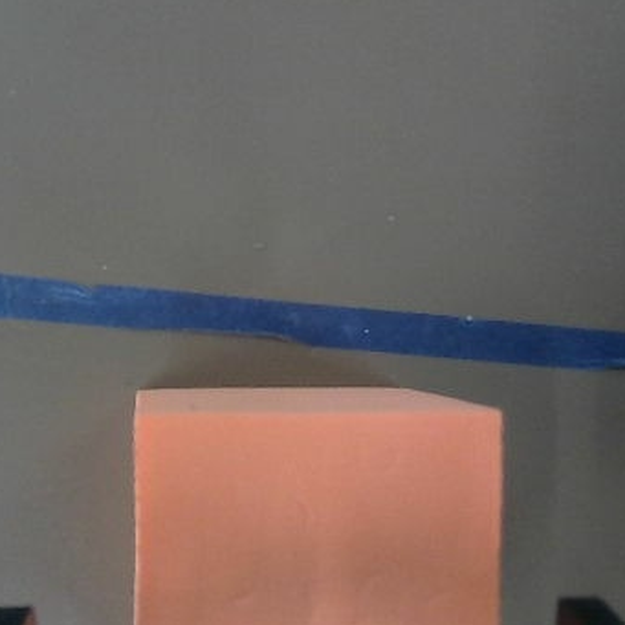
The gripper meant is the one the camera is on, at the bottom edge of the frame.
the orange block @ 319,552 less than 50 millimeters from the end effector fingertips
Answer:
yes
